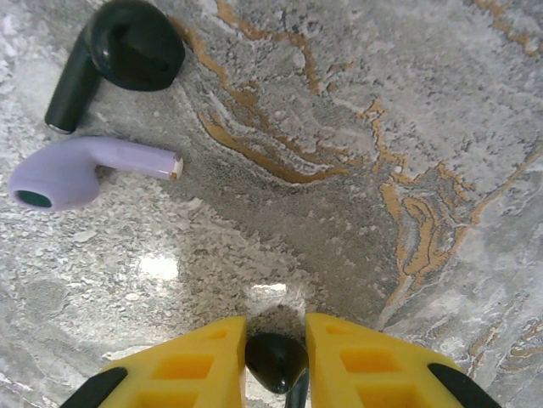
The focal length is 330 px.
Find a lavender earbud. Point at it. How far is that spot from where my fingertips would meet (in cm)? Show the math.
Where the fingertips would meet: at (276, 329), depth: about 9.4 cm
Lavender earbud: at (76, 170), depth: about 6.6 cm
Ahead = object depth - fingertip depth = 6.6 - 9.4 = -2.8 cm
Right of the fingertips: about -4.1 cm
Down from the fingertips: about -4.2 cm
Distance = sqrt(ahead^2 + right^2 + down^2) = sqrt((-2.8)^2 + (-4.1)^2 + (-4.2)^2) = 6.5 cm
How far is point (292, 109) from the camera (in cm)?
7.1
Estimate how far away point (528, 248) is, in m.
0.08
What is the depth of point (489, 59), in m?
0.07
